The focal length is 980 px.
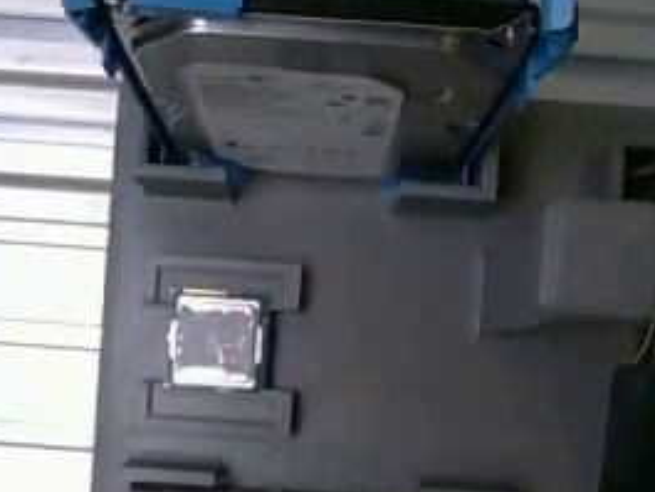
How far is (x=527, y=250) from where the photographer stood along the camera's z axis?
263 mm

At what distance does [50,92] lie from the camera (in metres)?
0.386

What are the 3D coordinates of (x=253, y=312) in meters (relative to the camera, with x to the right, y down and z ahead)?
(-0.027, 0.025, 0.359)

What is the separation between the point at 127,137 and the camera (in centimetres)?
37.8

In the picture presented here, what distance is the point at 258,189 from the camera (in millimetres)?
374

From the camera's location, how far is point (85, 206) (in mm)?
381

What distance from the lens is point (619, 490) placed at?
1.072 ft

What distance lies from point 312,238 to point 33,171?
11.2cm

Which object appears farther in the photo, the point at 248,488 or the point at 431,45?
the point at 248,488

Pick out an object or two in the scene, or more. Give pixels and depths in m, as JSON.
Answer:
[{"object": "grey tray", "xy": [352, 386], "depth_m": 0.367}, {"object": "small square chip", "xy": [213, 344], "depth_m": 0.357}]

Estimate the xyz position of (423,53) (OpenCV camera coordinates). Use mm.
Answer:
(23, -45, 240)

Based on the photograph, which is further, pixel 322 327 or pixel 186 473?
pixel 322 327

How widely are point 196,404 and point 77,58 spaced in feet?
0.467

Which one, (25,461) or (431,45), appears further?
(25,461)

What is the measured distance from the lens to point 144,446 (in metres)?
0.361

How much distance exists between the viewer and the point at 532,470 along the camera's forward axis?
36.4cm

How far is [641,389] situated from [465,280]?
0.263 ft
